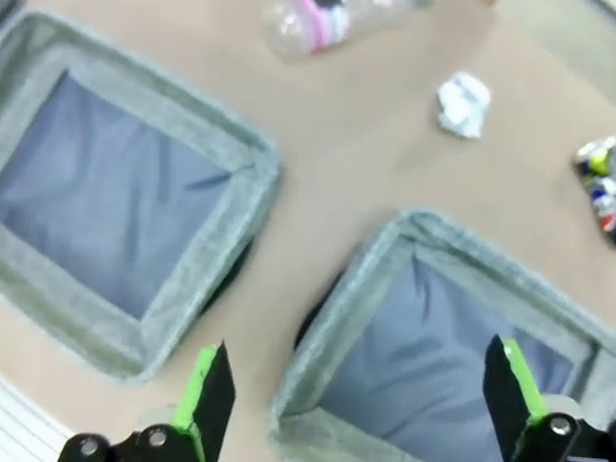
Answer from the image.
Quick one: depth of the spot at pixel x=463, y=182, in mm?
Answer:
422
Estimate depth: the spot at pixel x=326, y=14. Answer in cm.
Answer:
37.3
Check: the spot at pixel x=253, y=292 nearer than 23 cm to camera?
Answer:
no
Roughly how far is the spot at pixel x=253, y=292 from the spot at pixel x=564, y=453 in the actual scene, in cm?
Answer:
33.5
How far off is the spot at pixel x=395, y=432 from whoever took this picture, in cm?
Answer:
39.3
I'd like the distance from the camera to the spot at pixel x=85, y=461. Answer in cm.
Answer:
8.6
